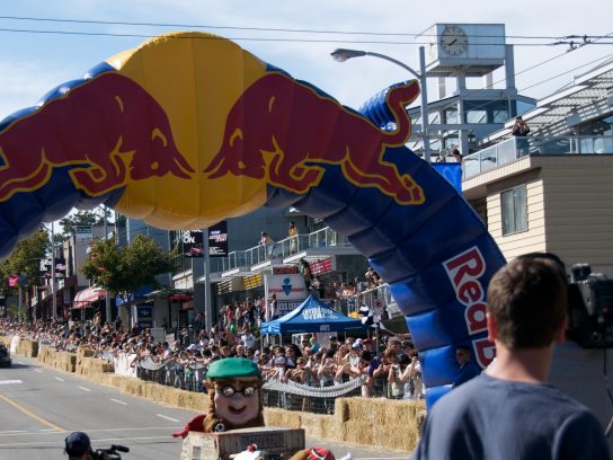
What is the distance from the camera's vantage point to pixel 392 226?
47.0ft

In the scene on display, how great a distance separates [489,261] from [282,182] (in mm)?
2884

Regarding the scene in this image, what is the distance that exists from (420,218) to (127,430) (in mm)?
12517

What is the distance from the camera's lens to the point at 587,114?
1265 inches

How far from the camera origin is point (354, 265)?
41.5m

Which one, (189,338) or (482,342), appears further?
(189,338)

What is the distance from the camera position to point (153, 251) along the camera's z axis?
2517 inches

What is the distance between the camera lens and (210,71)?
13693 millimetres

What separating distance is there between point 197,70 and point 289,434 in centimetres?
456

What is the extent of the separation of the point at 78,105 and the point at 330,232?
91.5ft

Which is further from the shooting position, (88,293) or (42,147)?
(88,293)

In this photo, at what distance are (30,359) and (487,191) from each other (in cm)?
4113

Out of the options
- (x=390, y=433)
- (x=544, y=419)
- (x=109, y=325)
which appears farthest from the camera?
(x=109, y=325)

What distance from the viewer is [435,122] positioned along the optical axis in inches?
2099

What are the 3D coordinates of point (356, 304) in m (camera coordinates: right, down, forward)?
(1.52, 2.28, 34.33)

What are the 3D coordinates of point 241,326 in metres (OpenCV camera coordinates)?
(-2.35, 3.49, 40.74)

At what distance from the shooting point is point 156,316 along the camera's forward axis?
7122 cm

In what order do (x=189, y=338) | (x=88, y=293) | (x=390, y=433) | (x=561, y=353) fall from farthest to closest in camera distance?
1. (x=88, y=293)
2. (x=189, y=338)
3. (x=390, y=433)
4. (x=561, y=353)

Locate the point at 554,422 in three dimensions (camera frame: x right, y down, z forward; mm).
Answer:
(675, 522, 3066)

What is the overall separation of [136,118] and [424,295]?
430 cm

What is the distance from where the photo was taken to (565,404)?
311cm

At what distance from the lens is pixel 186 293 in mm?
65584

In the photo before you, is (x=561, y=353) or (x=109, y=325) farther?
(x=109, y=325)
